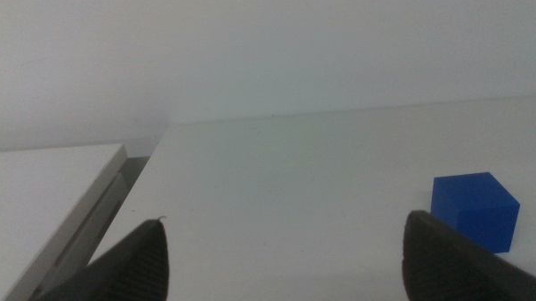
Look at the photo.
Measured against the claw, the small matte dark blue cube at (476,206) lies right.
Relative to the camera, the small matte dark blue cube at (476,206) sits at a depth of thirty-two centimetres.
